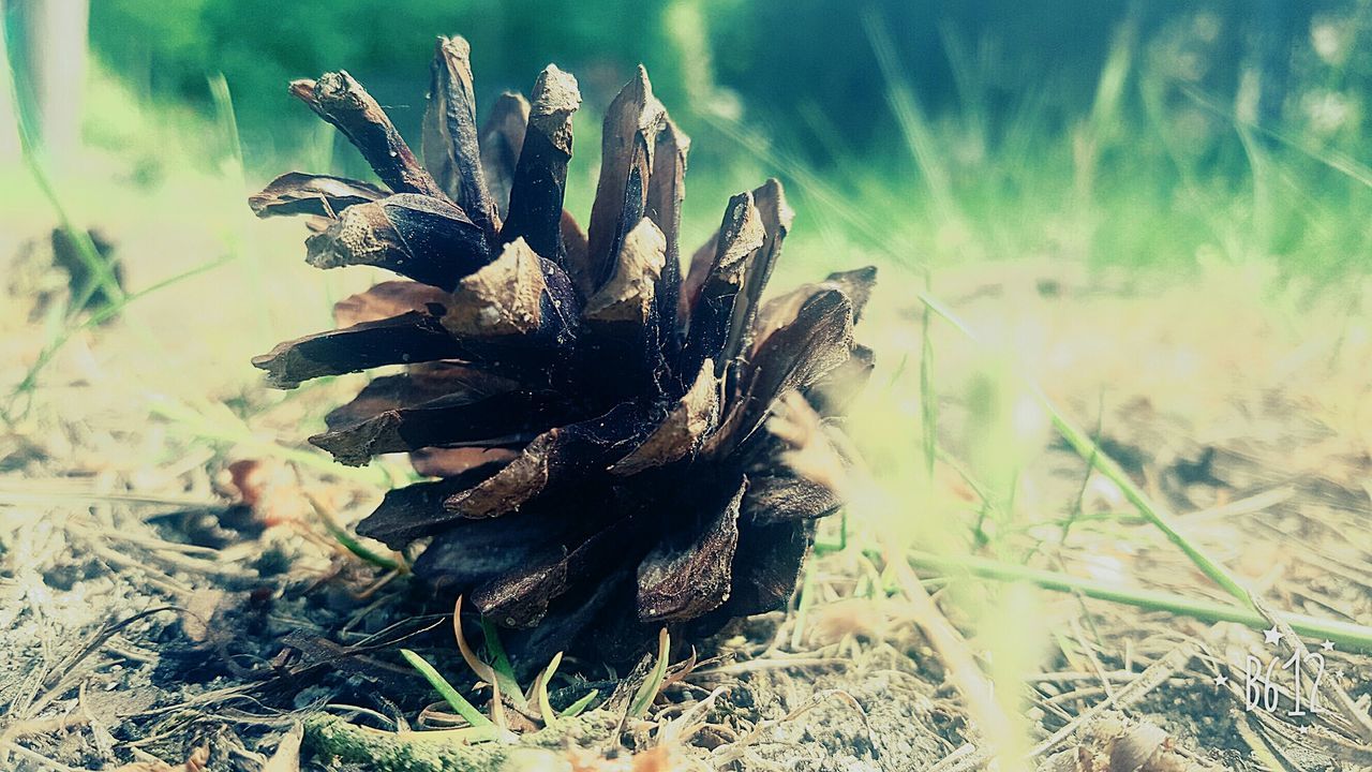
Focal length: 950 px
Prompt: Determine the distance from the dried pine cone at (569, 362) to the grass blade at (446, 689).
Response: Approximately 1.1 inches

Prompt: Depth to the dried pine cone at (569, 362), please.
Response: Approximately 3.1 inches

Prompt: Depth of the spot at (199, 516) from the viewer?
Response: Approximately 4.1 inches

Prompt: Less than 4 inches between the lens and the grass blade at (446, 689)?
Response: Yes

